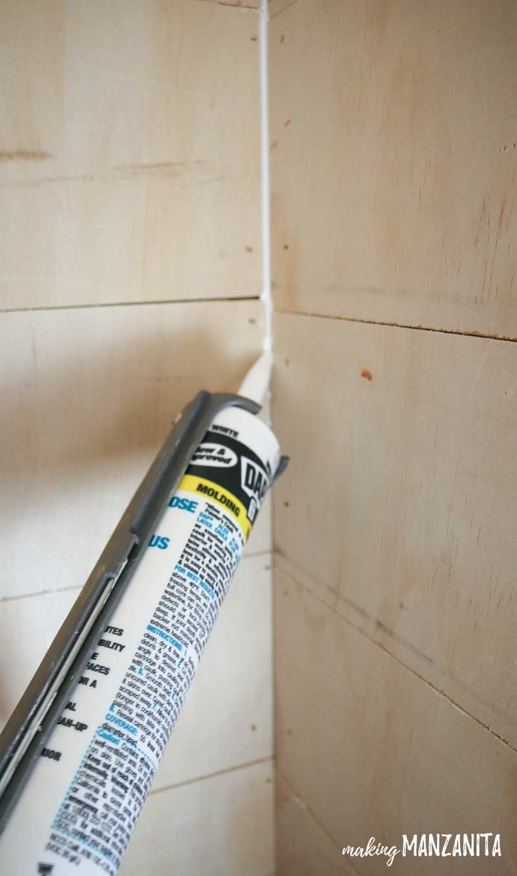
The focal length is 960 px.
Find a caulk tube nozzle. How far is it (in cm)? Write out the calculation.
Position in the image: (258, 378)
Edge pixels: (250, 398), (269, 352)
Size in pixels = √((269 - 250)² + (398 - 352)²) = 50 px
Real size ≈ 3.2 cm
Distance = focal length × real size / size in pixels = 960 × 3.2 / 50 = 61.4 cm
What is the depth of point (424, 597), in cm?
52.6
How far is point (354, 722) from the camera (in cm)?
61.2
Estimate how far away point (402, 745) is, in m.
0.562
